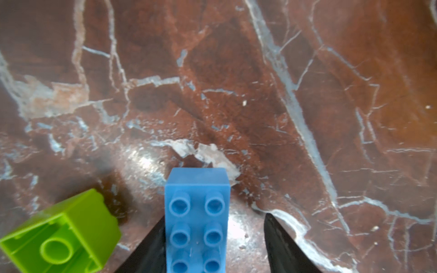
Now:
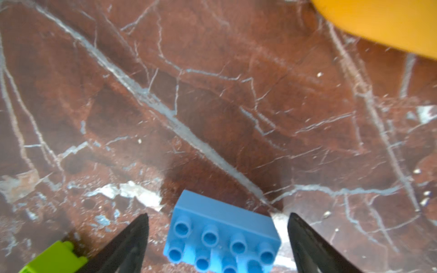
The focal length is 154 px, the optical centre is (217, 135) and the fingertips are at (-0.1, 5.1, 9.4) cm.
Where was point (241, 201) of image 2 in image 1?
[315, 198]
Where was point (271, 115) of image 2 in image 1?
[377, 128]
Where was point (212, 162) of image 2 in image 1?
[307, 153]
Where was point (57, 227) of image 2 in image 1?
[90, 171]
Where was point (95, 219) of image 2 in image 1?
[149, 176]
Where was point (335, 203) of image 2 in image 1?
[385, 221]
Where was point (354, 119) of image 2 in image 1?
[431, 155]
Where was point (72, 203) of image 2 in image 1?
[125, 147]
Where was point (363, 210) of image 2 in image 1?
[401, 231]
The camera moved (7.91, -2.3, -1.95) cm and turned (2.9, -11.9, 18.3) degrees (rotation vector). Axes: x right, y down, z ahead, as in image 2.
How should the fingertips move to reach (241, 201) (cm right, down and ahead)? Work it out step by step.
Match in image 1: (315, 198)
Lens distortion: small
Without the rotation = (315, 198) rotated by (-2.9, 11.9, -18.3) degrees = (391, 173)
Shift in x = 391 - 241 = 150 px
Pixels from centre = 391 - 217 = 174 px
Depth = (focal length * move right - pixels from centre * move ahead) / shift = (154 * 7.91 - 174 * (-1.95)) / 150 = (1218.14 - (-339.3)) / 150 = 1557.44 / 150 = 10.4 cm
Right of the camera ~ 1.6 cm
Down from the camera ~ 4.1 cm
From the fingertips = (right, down, depth) - fingertips = (1.6, 4.1, 10.4) - (-0.1, 5.1, 9.4) = (1.7, -1.0, 1.0) cm
Between the fingers? maybe
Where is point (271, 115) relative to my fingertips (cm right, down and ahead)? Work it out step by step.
Match in image 1: (377, 128)
Lens distortion: small
Without the rotation = (377, 128) rotated by (-2.9, 11.9, -18.3) degrees = (447, 65)
Shift in x = 447 - 271 = 176 px
Pixels from centre = 447 - 217 = 230 px
Depth = (focal length * move right - pixels from centre * move ahead) / shift = (154 * 7.91 - 230 * (-1.95)) / 176 = (1218.14 - (-448.5)) / 176 = 1666.64 / 176 = 9.5 cm
Right of the camera = (x - centre x) * depth / focal length = (271 - 217) * 9.5 / 154 = 3.3 cm
Down from the camera = (y - centre y) * depth / focal length = (115 - 135) * 9.5 / 154 = -1.2 cm
From the fingertips = (right, down, depth) - fingertips = (3.3, -1.2, 9.5) - (-0.1, 5.1, 9.4) = (3.4, -6.3, 0.1) cm
Between the fingers? no
